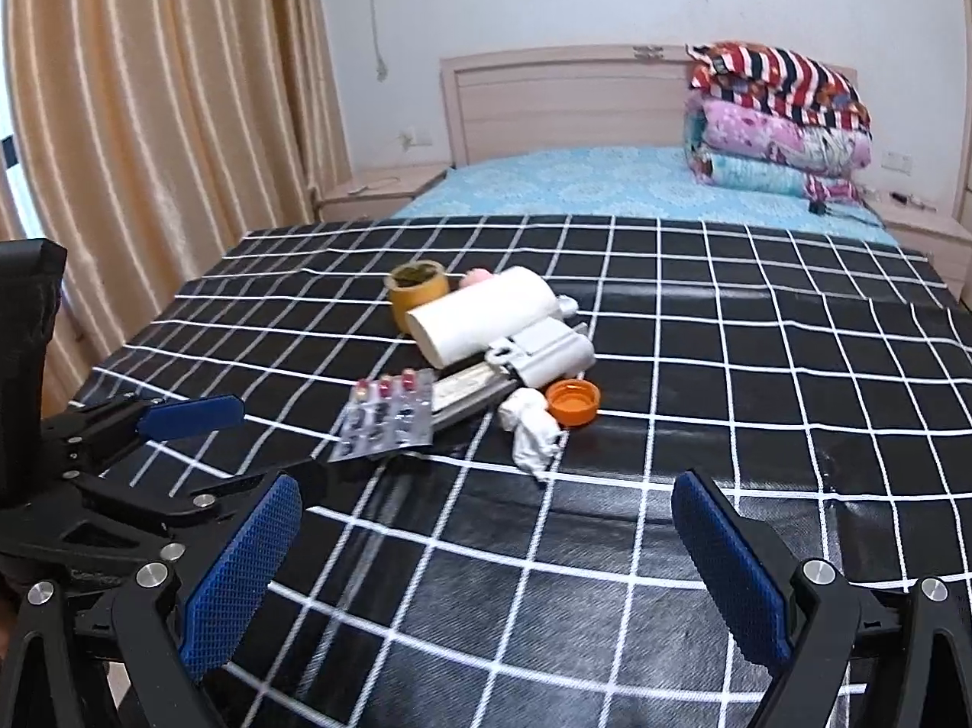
Suppose a straight sweep across the picture passes the pill blister pack @ <389, 420> and then the orange bottle cap @ <573, 401>. Does it end on the left or right side?
A: left
B: right
Answer: B
Compared with the white paper roll @ <481, 313>, does the crumpled white tissue @ <532, 426> have more room between it and the photo's top edge?
A: no
B: yes
Answer: B
